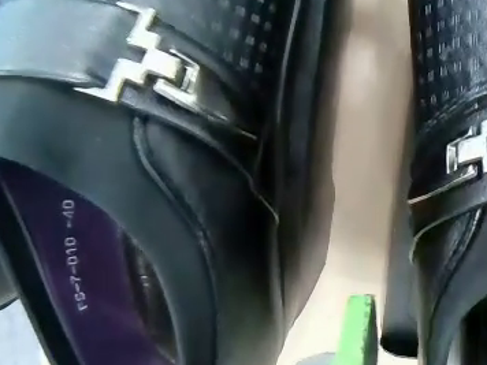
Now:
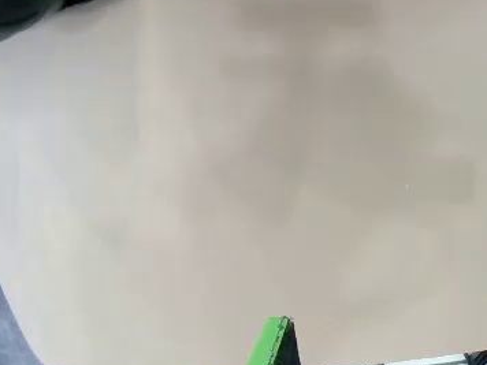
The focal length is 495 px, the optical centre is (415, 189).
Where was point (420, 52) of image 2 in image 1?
out of view
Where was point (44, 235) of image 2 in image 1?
out of view
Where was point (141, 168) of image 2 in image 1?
out of view
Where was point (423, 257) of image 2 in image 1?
out of view
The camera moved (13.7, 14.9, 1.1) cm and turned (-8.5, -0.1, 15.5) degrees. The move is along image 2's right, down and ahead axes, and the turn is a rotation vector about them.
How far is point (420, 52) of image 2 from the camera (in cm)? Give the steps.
Same point in image 1: out of view, so can't triangulate
Estimated depth ≈ 29.6 cm
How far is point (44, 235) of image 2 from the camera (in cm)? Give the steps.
Same point in image 1: out of view, so can't triangulate
Estimated depth ≈ 32.5 cm
